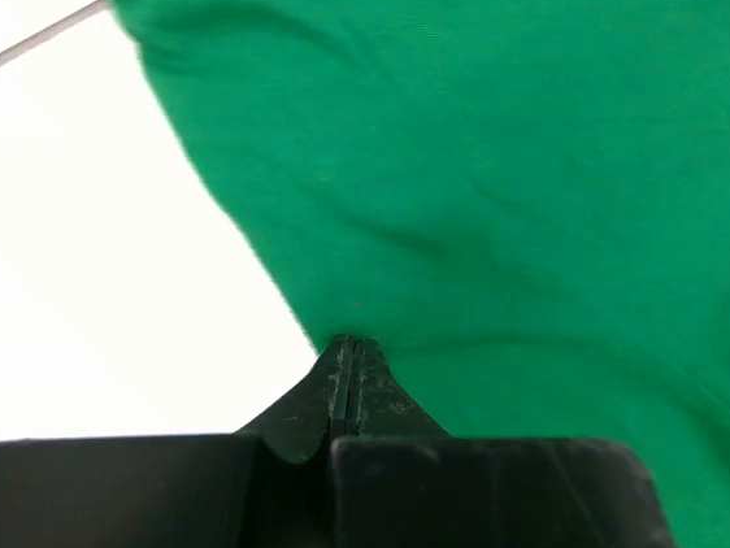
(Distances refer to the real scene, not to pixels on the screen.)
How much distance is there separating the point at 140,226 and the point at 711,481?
0.640 feet

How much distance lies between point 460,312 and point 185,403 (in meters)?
0.09

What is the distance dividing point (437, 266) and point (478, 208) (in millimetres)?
21

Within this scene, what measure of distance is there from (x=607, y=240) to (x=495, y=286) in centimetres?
3.7

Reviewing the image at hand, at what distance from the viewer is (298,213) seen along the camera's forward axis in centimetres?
15.0

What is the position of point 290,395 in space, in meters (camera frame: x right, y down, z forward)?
(-0.014, 0.023, 0.096)

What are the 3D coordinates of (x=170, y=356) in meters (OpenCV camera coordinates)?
(-0.059, 0.025, 0.154)

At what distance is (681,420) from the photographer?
156 millimetres

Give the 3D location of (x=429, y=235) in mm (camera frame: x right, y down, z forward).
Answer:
(19, -11, 151)

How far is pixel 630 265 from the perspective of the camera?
15.3 cm

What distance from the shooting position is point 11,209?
0.15 m

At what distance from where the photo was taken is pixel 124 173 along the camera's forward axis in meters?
0.15

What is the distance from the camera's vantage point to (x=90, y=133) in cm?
15.2

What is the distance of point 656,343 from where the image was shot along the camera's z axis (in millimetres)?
153

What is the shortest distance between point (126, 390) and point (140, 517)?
0.14m

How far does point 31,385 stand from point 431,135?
0.470ft

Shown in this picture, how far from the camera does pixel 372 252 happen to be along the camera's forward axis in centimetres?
15.1

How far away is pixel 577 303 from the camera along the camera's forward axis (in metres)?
0.15
